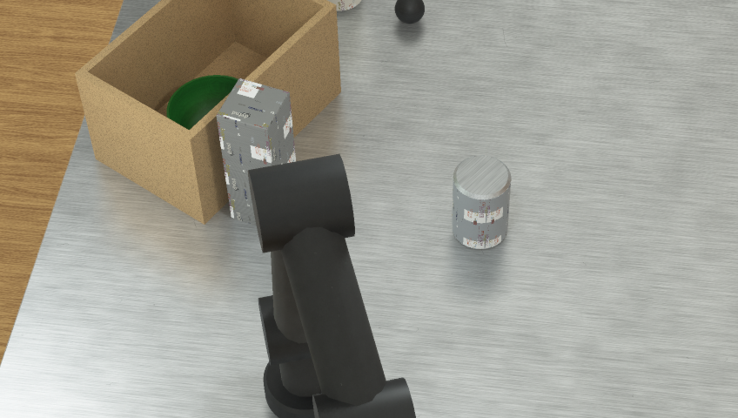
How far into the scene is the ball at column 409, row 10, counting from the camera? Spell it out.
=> eight feet
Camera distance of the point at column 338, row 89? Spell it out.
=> seven feet
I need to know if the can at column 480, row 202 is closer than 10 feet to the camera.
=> yes
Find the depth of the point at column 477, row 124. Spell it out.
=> seven feet
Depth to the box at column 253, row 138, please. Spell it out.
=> six feet
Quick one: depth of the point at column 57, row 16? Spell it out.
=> eleven feet
